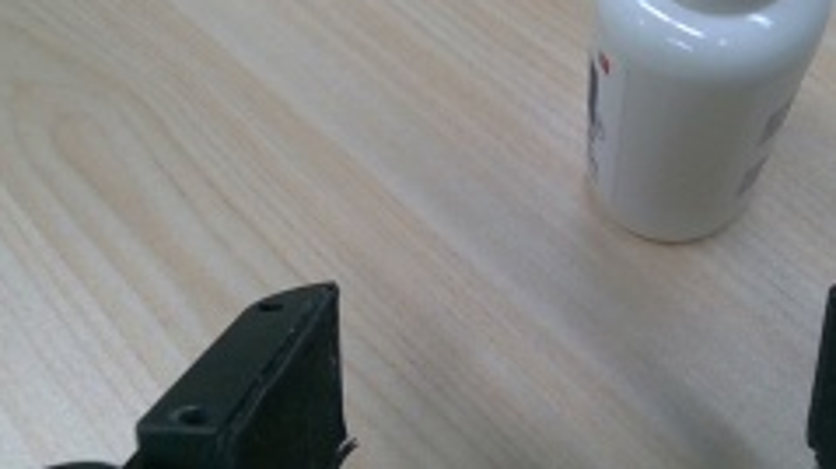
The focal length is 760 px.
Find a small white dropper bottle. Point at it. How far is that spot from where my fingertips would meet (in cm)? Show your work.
Where the fingertips would meet: pixel (563, 320), depth ≈ 11.2 cm
Small white dropper bottle: pixel (708, 82), depth ≈ 9.7 cm
Ahead = object depth − fingertip depth = 9.7 − 11.2 = -1.5 cm
Right of the fingertips ≈ 1.7 cm
Down from the fingertips ≈ -3.1 cm
Total distance = √(ahead² + right² + down²) = √((-1.5)² + 1.7² + (-3.1)²) = 3.8 cm
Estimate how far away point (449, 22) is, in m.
0.16
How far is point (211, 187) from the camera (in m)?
0.15
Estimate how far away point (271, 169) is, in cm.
15.0
